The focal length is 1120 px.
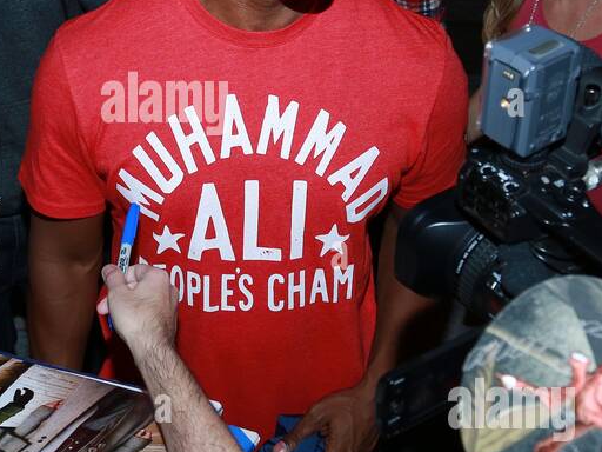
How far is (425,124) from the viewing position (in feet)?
8.21

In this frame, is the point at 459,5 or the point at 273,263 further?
the point at 459,5

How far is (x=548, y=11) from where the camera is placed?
3.56m

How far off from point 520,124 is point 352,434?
3.44 ft

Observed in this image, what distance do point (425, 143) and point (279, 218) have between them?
36cm

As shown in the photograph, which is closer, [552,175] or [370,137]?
[552,175]

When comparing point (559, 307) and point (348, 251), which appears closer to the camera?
point (559, 307)

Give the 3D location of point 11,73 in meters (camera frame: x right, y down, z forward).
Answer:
(-0.85, -0.45, 3.21)

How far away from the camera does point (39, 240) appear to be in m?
2.59

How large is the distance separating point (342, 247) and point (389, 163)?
8.7 inches

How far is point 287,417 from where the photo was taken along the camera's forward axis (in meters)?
2.71

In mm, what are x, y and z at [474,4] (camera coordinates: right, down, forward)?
(1219, -1573, 8050)

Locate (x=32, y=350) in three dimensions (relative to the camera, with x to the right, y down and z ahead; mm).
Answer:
(-667, 310, 2750)

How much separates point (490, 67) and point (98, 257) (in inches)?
49.4

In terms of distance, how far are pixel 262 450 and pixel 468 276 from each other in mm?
852

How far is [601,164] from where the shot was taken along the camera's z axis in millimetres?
1780

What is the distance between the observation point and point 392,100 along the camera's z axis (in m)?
2.46

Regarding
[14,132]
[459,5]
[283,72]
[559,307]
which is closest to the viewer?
[559,307]

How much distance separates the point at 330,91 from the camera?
244cm

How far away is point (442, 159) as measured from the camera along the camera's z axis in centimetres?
258

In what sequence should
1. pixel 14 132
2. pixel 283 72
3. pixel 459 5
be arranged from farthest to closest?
pixel 459 5 → pixel 14 132 → pixel 283 72

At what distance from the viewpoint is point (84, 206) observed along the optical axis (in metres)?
2.51

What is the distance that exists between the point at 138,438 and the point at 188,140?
0.69 m
